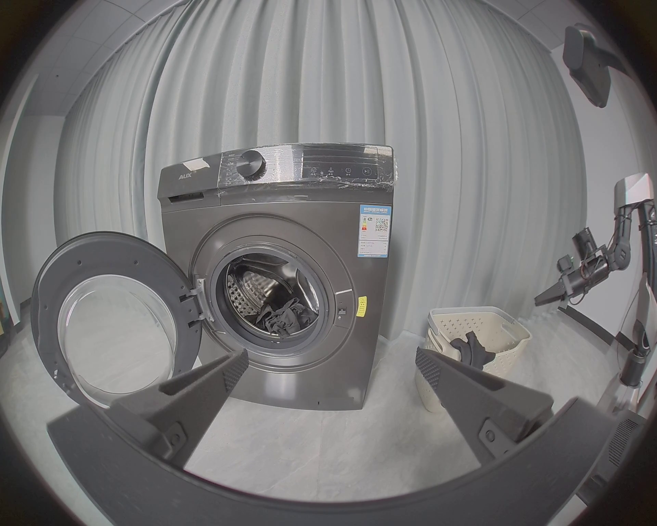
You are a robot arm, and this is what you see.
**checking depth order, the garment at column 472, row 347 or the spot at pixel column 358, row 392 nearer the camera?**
The garment at column 472, row 347 is the nearer one.

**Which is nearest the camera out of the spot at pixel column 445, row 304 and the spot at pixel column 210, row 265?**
The closer one is the spot at pixel column 210, row 265.

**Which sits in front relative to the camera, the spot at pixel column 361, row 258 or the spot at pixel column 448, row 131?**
The spot at pixel column 361, row 258 is nearer the lens.

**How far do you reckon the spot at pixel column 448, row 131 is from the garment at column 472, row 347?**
Close to 91.2 centimetres.

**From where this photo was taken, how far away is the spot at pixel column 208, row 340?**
The camera is 46.1 centimetres from the spot at pixel column 208, row 340.

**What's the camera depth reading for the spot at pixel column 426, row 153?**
71.2 centimetres from the camera.

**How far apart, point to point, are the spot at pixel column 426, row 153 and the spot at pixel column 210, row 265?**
roughly 99.7 centimetres

